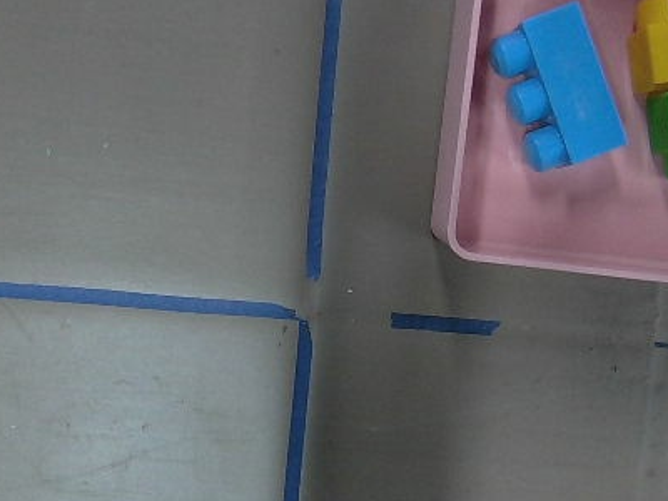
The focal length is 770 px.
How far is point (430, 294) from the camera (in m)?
0.519
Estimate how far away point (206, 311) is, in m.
0.510
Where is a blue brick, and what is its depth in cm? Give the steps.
Pixel: (565, 92)
Endpoints: (530, 19), (582, 160)
Span in the image = √((582 − 530)² + (160 − 19)²) = 150 px
True span ≈ 9.4 cm
Distance = focal length × true span / span in the image = 770 × 9.4 / 150 = 48.3 cm
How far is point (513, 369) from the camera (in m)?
0.524
